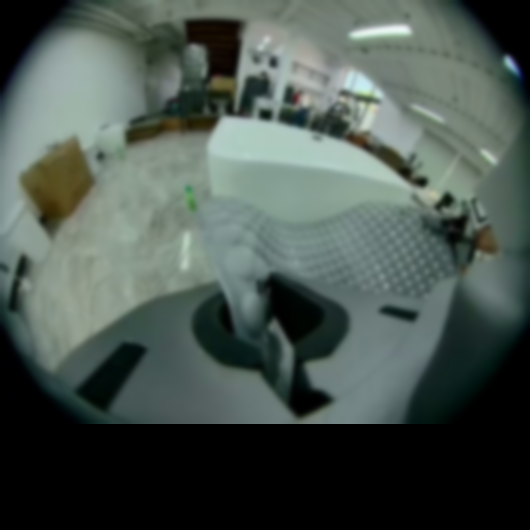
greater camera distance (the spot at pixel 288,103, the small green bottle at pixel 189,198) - the spot at pixel 288,103
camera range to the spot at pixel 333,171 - 32 cm
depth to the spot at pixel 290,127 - 80 cm
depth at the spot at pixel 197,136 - 195 cm
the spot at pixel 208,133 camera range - 221 cm
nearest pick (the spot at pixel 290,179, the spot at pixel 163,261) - the spot at pixel 290,179
